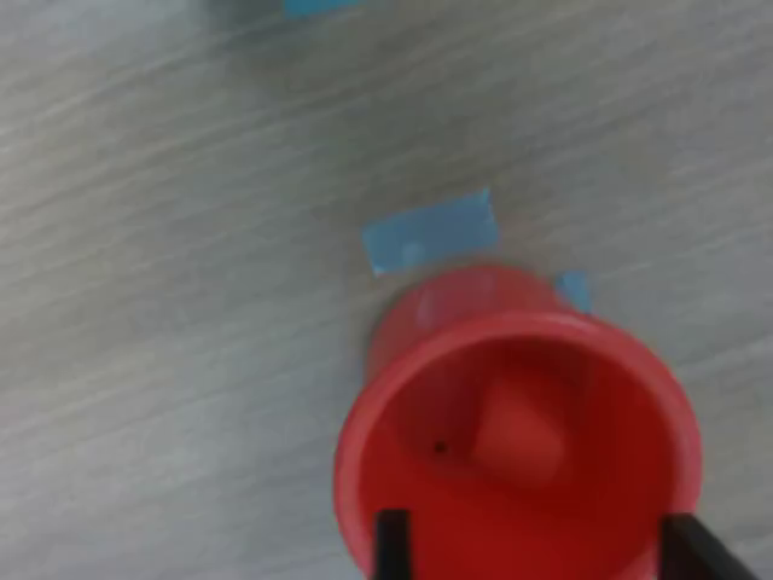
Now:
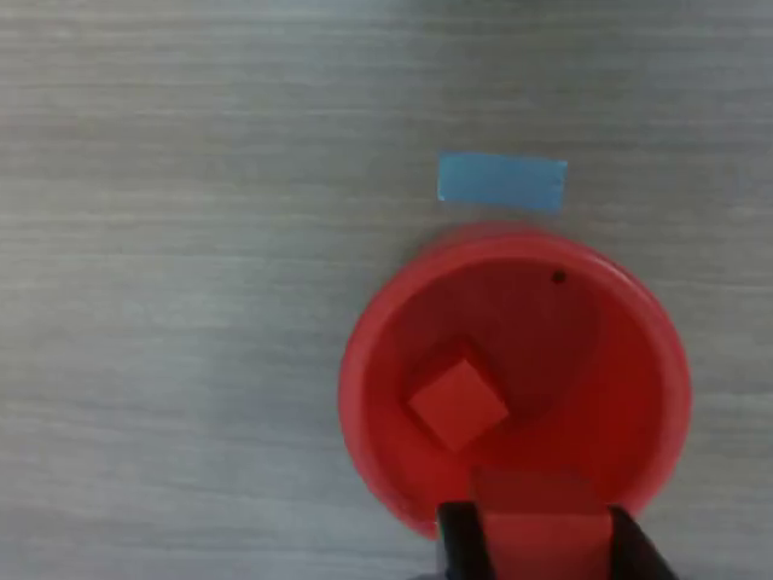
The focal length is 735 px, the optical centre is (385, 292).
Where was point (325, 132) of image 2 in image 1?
[239, 249]
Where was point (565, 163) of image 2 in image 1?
[487, 192]
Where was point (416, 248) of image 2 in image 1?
[373, 325]
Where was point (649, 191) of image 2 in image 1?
[579, 188]
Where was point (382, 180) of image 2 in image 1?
[314, 274]
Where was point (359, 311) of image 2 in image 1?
[342, 405]
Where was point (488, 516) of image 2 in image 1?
out of view
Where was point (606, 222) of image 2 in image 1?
[549, 233]
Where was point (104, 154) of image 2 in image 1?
[29, 352]
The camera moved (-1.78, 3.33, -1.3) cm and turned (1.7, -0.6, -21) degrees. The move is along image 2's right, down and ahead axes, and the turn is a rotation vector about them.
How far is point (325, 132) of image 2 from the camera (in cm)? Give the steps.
Match in image 1: (239, 249)
Lens distortion: small
With the camera's turn undone = (239, 249) rotated by (-1.7, 0.6, 21) degrees = (268, 223)
Parallax in y = 223 - 132 = 91 px
Pixels from centre = 223 - 292 = -69 px
Depth = (focal length * move down - pixels from centre * move ahead) / parallax = (735 * 3.33 - (-69) * (-1.3)) / 91 = (2447.55 - 89.7) / 91 = 2357.85 / 91 = 25.9 cm
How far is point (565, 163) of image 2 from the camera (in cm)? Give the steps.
Match in image 1: (487, 192)
Lens distortion: small
With the camera's turn undone = (487, 192) rotated by (-1.7, 0.6, 21) degrees = (520, 258)
Parallax in y = 258 - 163 = 95 px
Pixels from centre = 258 - 292 = -34 px
Depth = (focal length * move down - pixels from centre * move ahead) / parallax = (735 * 3.33 - (-34) * (-1.3)) / 95 = (2447.55 - 44.2) / 95 = 2403.35 / 95 = 25.3 cm
